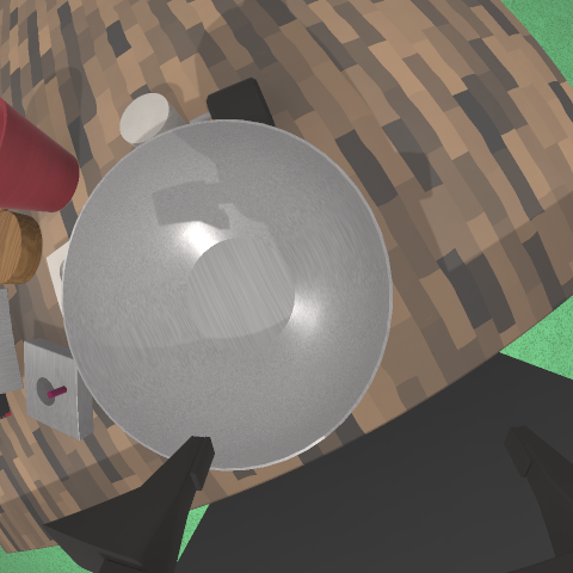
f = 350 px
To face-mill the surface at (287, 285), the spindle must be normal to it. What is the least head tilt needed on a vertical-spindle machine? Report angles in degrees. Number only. 1
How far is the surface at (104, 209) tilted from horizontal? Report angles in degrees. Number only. 81
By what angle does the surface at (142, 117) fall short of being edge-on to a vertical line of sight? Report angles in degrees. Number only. 90
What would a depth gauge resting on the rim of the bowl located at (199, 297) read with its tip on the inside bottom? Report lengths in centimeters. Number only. 7
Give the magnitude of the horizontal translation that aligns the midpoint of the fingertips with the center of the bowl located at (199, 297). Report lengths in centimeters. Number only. 8
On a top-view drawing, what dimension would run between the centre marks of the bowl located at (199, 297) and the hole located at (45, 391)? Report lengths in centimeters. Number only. 17
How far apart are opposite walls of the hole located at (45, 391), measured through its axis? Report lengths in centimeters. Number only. 2
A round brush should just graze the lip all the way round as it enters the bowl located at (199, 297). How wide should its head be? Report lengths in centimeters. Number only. 16
